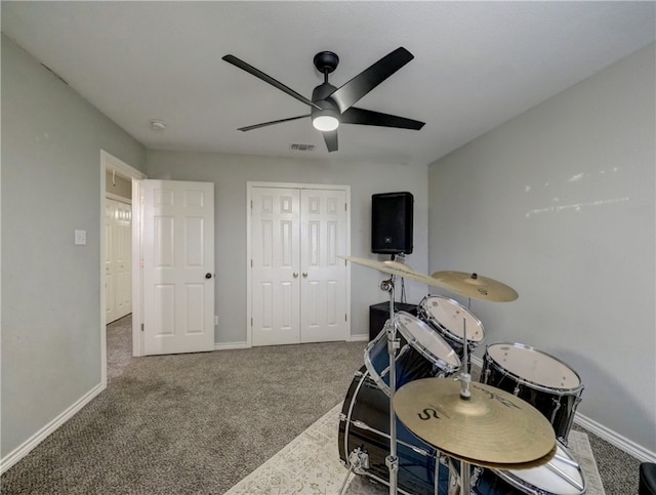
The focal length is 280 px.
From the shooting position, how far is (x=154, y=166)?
3.31 meters

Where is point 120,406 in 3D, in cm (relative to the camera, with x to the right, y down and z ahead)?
(-159, 122, 217)

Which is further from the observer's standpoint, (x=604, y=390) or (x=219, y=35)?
(x=604, y=390)

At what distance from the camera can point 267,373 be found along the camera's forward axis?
2754 mm

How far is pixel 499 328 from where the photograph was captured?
105 inches

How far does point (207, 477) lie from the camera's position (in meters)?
1.52

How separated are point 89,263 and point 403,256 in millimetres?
3088

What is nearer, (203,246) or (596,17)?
(596,17)

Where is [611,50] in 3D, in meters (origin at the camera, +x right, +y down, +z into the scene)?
(1.68, -1.17, 1.68)

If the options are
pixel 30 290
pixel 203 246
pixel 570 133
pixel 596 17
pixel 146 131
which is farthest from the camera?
pixel 203 246

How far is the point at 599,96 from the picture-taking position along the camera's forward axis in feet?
6.18

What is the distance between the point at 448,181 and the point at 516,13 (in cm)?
220

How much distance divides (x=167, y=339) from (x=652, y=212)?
4.20 meters

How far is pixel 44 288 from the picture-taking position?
1825mm

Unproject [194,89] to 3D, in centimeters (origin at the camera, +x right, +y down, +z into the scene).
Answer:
(-99, -117, 209)

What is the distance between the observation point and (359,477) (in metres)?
1.53

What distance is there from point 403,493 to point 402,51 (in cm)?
199

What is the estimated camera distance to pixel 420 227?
3936 mm

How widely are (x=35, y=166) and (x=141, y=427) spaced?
1817 mm

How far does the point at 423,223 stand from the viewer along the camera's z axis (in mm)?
3945

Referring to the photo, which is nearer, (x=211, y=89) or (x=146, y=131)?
(x=211, y=89)

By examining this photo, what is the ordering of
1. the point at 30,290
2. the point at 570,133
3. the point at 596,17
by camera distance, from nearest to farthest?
the point at 596,17
the point at 30,290
the point at 570,133

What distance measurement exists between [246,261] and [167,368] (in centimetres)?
137
